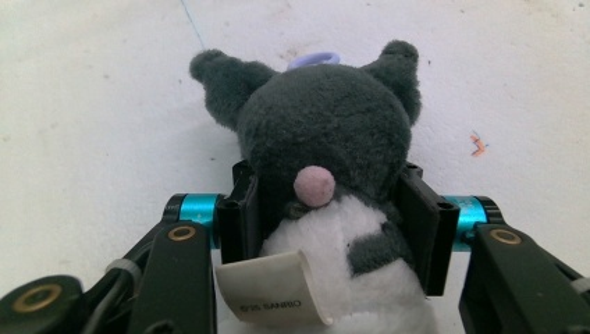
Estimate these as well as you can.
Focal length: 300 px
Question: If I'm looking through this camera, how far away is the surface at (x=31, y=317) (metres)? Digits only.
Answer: 0.046

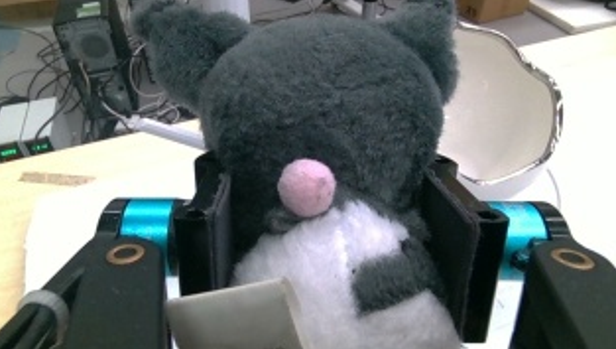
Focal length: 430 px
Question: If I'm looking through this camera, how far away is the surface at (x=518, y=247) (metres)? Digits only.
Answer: 0.083

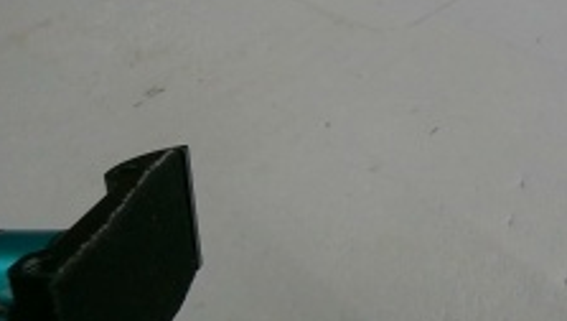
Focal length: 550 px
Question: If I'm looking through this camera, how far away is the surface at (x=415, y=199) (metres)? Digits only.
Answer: 0.192

